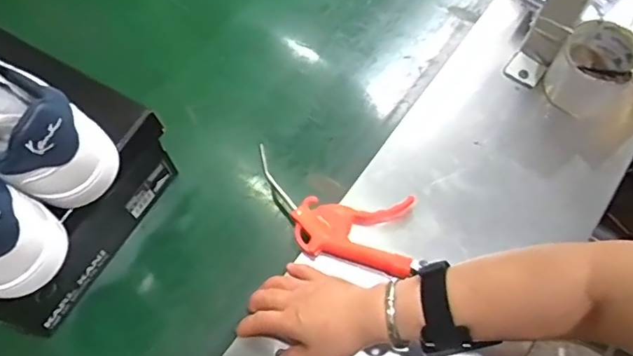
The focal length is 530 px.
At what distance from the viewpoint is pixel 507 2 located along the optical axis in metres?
0.77

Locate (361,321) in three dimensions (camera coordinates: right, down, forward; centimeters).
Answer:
(3.7, 11.7, 42.8)

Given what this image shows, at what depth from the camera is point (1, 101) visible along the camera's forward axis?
1.472ft

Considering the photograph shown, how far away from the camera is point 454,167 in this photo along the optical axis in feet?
1.94

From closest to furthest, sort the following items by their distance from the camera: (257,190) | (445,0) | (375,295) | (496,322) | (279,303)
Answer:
(496,322), (375,295), (279,303), (257,190), (445,0)

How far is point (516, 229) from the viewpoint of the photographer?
0.57 m

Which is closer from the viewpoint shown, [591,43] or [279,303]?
[279,303]

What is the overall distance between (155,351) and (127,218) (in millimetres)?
144

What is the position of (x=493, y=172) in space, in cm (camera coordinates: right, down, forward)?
(19.8, -0.7, 59.1)

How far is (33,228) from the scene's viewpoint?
42.4cm

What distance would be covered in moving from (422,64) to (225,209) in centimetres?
31.0

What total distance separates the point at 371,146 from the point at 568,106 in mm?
231

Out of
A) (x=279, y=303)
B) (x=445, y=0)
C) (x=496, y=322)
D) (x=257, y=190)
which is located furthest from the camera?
(x=445, y=0)

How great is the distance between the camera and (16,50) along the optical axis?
0.54 meters

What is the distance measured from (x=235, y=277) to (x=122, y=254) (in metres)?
0.13

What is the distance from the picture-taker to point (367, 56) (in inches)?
27.36

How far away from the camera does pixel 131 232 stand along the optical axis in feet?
1.93

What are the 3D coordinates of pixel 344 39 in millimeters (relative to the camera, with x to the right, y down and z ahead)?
(38, -186, 713)

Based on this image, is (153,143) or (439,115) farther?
(439,115)

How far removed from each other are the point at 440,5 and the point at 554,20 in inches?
7.07

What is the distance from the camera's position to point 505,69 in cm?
64.5

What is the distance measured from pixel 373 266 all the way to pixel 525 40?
0.34 metres
